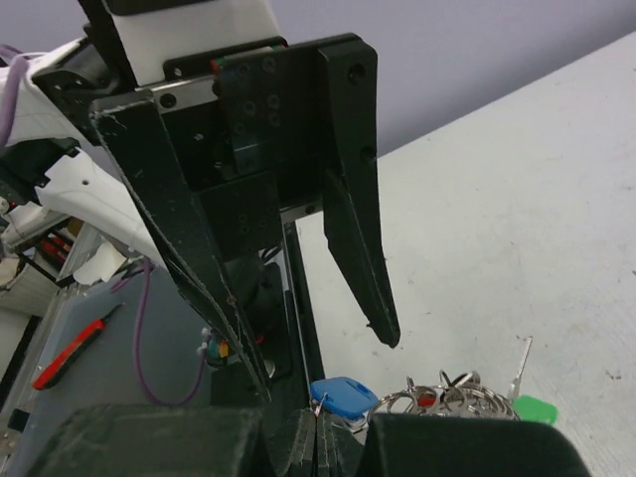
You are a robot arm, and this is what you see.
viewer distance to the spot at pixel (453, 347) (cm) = 41.1
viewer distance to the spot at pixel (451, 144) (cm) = 63.2
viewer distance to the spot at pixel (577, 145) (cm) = 51.1
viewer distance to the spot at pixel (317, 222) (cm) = 65.7
